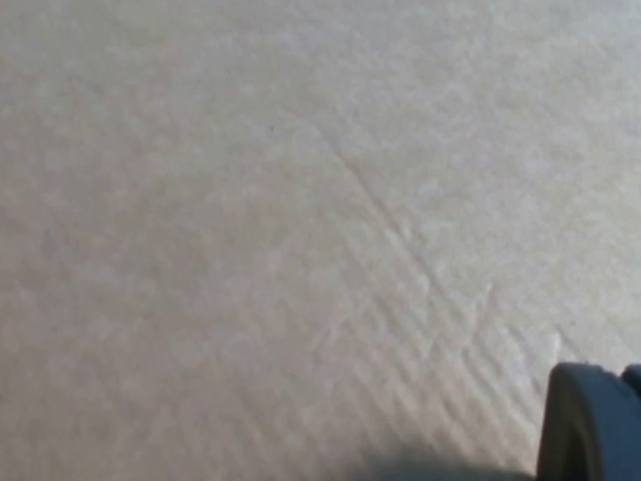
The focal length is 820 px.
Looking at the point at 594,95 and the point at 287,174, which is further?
the point at 594,95

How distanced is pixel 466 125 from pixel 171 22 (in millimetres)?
62

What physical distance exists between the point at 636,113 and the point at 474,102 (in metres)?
0.041

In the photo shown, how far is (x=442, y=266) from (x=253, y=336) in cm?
3.8

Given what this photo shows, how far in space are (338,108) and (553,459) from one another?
0.078 metres

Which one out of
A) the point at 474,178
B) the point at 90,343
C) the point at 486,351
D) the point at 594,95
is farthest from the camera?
the point at 594,95

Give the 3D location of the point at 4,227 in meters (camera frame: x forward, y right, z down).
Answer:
(0.121, -0.047, -0.002)

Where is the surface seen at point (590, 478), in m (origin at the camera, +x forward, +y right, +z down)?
(0.089, 0.029, 0.025)

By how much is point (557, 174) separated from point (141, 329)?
0.301 ft

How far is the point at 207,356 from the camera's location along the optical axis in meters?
0.119

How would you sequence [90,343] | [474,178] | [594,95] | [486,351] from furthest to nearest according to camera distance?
[594,95], [474,178], [486,351], [90,343]

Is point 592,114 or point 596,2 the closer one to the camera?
point 592,114

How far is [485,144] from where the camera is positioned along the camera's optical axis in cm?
16.6

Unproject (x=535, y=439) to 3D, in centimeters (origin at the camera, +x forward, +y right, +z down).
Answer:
(12.8, 3.3, 3.1)

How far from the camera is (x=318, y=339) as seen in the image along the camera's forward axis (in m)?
0.126

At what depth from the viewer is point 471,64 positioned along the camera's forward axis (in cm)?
18.1

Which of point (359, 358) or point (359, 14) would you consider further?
point (359, 14)

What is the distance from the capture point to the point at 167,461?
0.108 metres

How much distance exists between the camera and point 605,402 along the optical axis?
104mm

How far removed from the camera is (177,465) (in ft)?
0.354

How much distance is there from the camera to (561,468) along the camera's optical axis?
0.353 ft

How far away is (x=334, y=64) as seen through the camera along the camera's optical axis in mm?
167
